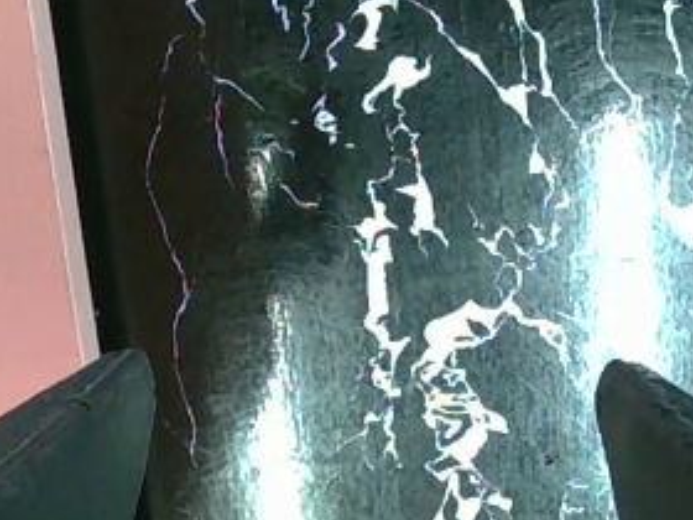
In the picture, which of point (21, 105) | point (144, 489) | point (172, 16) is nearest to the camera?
point (21, 105)

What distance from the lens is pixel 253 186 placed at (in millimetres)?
290

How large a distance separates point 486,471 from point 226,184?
120 mm

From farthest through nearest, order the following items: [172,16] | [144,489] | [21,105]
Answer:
[144,489]
[172,16]
[21,105]

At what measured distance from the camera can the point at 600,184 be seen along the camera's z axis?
0.938 ft

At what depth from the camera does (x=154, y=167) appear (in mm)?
290

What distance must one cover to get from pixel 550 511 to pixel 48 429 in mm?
225

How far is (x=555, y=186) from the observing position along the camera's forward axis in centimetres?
28.6

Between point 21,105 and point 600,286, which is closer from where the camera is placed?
point 21,105

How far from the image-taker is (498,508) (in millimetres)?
303

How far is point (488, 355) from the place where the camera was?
29.5 centimetres

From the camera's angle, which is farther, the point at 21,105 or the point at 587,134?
the point at 587,134

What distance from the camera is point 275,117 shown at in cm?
28.6

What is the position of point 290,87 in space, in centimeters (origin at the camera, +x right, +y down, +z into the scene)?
(-1.6, -5.1, 28.5)

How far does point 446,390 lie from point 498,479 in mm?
34

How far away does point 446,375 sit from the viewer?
297mm

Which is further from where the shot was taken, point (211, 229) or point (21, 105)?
point (211, 229)

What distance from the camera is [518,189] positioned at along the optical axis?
0.287 m

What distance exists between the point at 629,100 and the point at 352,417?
0.418 feet

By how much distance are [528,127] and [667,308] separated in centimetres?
7.0

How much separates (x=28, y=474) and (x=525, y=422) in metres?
0.218

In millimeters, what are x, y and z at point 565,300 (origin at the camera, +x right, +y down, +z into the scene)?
(67, 12, 292)

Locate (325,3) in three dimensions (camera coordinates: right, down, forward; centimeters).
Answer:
(-0.6, -7.4, 28.1)
